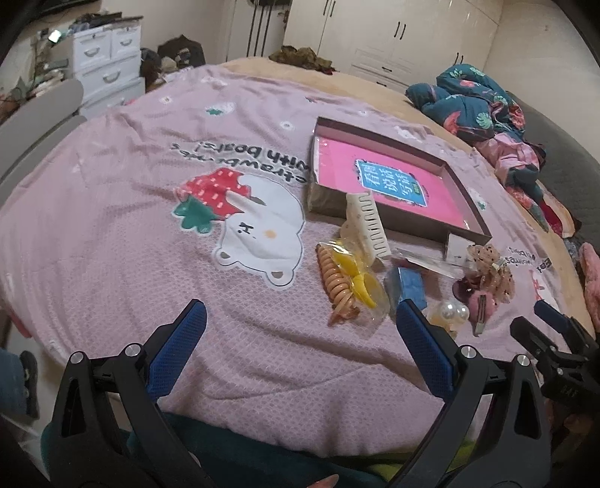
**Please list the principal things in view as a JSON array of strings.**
["pink printed bed cover", "shallow box with a pink interior", "cream ridged item", "brown coiled item", "yellow item in clear packaging", "small blue item", "dotted bow", "bundled floral bedding", "white drawer unit", "white cabinets", "gripper fingers"]

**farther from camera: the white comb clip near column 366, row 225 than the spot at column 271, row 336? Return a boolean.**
true

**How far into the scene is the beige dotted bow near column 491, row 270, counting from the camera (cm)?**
22.0

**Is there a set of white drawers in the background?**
Yes, there is.

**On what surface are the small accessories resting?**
They are resting on a bed with a pink cover.

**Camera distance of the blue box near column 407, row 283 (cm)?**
19.4

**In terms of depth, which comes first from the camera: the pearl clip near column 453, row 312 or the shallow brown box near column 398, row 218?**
pearl clip

